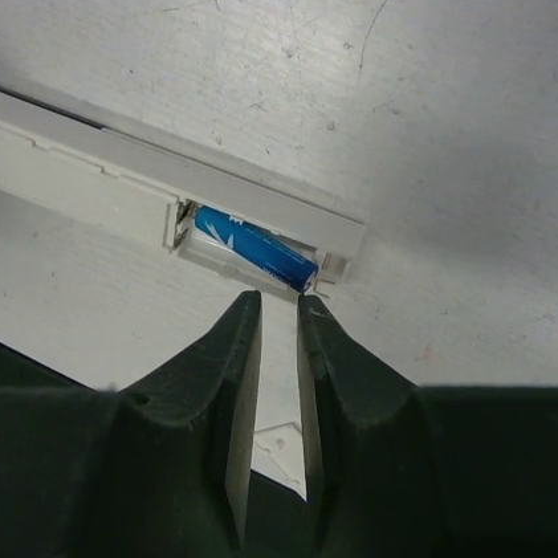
Estimate how much forward motion is left before the fingertips draw level with the battery at (253,249).
=> 2.0 cm forward.
Along the approach direction, how far is the remote at (66,161) past the fingertips?
=> 4.8 cm or so.
Where does the battery at (253,249) sit laterally compared with the fingertips?
=> My estimate is 0.8 cm to the left.
How far apart sideways are the gripper tips and the remote at (66,161), and in what direction?
=> 7.0 cm to the left, roughly.
